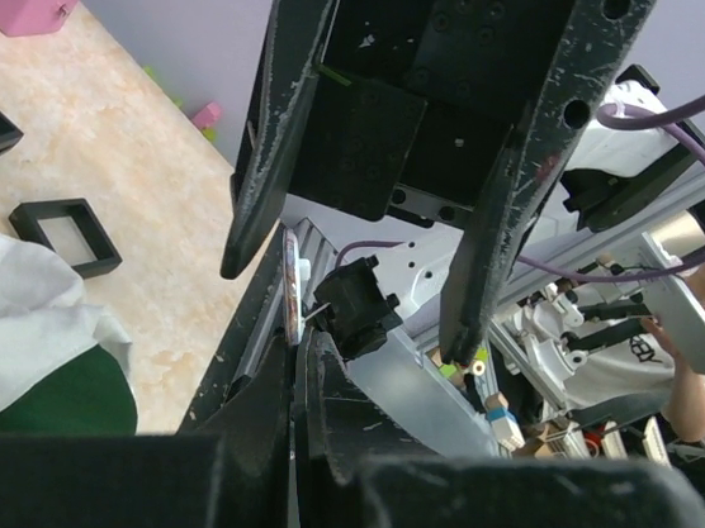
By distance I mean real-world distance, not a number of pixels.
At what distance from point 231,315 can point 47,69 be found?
1.089 feet

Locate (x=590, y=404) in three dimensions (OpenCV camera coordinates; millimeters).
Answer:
(623, 373, 1496)

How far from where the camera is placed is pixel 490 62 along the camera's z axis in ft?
0.613

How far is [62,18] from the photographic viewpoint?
603 mm

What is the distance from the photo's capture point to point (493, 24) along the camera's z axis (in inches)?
7.17

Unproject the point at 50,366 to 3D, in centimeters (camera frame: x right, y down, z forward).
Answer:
(-14.2, 4.8, 24.3)

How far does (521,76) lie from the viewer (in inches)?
7.35

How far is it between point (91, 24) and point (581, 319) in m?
1.309

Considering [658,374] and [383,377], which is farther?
[658,374]

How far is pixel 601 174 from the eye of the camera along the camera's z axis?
506mm

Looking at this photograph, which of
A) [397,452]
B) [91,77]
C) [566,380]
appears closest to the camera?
[397,452]

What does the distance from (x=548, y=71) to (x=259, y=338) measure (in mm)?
496

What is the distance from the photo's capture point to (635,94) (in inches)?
17.52

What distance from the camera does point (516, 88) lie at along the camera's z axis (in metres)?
0.188

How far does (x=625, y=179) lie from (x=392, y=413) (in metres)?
0.430

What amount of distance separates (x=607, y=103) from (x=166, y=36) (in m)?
0.619

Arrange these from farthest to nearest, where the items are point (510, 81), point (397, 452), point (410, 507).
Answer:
point (510, 81) → point (397, 452) → point (410, 507)

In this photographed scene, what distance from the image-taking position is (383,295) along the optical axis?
21.58 inches

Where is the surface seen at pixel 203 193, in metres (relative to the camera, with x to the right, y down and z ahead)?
(-0.190, -0.090, 0.684)

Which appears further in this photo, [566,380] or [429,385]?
[566,380]

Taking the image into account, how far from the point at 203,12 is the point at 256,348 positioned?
1.599 feet

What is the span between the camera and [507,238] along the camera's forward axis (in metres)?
0.154

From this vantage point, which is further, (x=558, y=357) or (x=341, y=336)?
(x=558, y=357)
